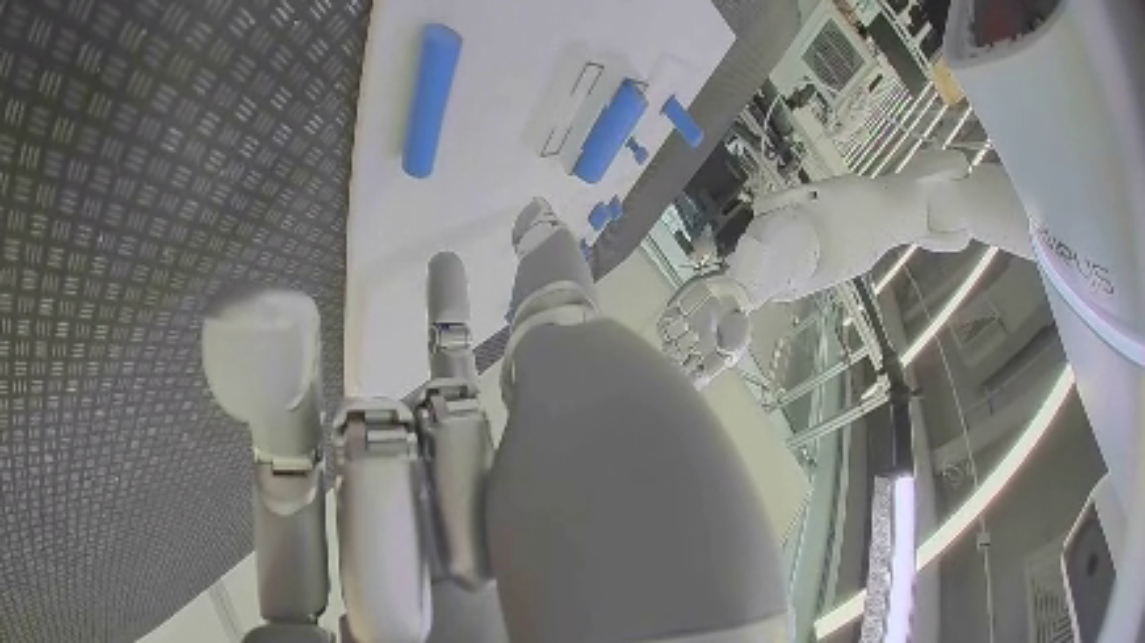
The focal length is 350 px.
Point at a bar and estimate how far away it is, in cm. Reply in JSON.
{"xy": [437, 98], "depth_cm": 11.1}
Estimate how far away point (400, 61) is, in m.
0.11
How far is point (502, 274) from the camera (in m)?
0.33
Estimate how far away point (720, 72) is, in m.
0.33
